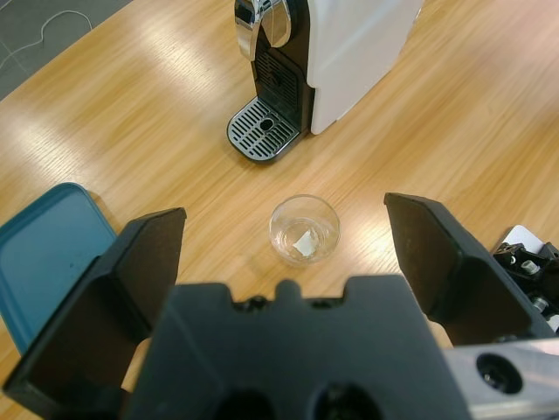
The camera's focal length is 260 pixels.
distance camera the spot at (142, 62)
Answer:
41.1 cm
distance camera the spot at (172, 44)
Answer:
41.8 cm
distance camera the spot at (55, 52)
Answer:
138.1 cm
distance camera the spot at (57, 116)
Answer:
39.0 cm
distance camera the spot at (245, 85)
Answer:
39.7 cm
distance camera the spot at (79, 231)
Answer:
34.6 cm
